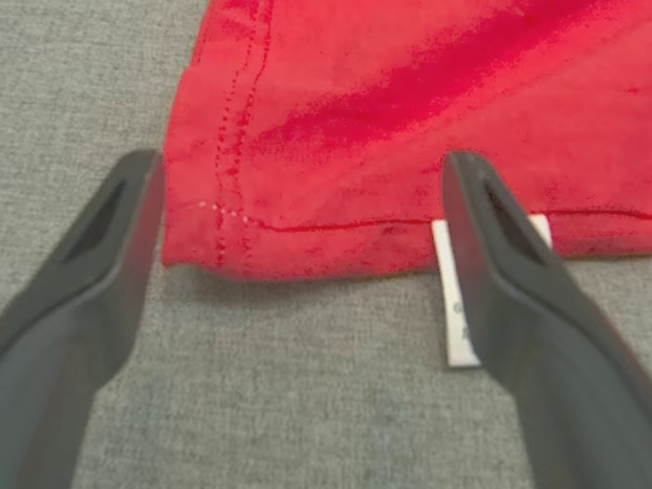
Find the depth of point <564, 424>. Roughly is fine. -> 7 cm.
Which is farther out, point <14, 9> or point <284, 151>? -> Point <14, 9>.
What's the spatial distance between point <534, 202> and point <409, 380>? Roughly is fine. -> 5 cm.
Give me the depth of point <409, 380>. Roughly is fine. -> 15 cm.
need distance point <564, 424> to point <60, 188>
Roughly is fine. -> 13 cm.
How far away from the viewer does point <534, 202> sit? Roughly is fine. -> 17 cm.
